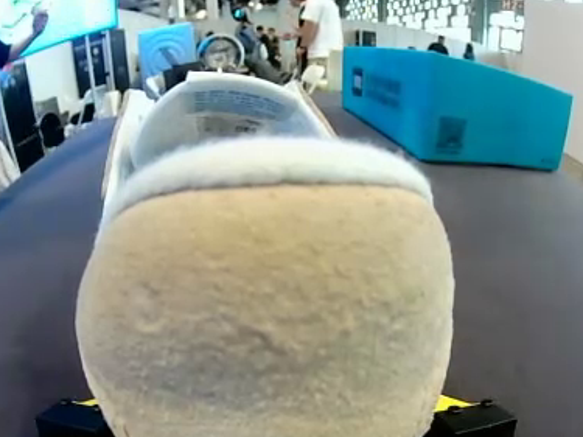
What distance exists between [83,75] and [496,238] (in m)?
5.144

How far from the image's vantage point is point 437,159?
389mm

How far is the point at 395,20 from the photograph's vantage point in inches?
213.46

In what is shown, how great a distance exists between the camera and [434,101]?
0.352m

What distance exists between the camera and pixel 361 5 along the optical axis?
5.548 meters

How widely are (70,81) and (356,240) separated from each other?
5058 mm

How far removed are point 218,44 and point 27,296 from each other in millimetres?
3383

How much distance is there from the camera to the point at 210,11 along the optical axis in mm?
4717

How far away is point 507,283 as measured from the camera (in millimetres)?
189

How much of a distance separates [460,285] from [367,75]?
441 mm

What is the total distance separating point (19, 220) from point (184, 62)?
2.790 meters

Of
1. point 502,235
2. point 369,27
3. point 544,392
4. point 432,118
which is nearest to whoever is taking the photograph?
point 544,392

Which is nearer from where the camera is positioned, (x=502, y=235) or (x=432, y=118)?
(x=502, y=235)

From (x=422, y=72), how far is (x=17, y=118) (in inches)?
109.94

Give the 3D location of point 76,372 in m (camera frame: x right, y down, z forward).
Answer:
(-0.112, 0.076, 0.129)

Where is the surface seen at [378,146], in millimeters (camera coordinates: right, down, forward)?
(119, -101, 435)

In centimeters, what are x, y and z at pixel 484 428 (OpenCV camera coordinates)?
(4.7, 4.7, 5.6)

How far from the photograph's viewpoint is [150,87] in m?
2.463

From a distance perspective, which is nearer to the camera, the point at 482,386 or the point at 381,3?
the point at 482,386

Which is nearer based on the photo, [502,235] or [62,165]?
[502,235]

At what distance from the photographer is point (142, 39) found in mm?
2453

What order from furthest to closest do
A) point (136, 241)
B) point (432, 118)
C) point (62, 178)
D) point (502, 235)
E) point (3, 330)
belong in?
point (62, 178) > point (432, 118) > point (502, 235) > point (3, 330) > point (136, 241)

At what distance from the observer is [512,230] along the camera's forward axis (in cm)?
25.1
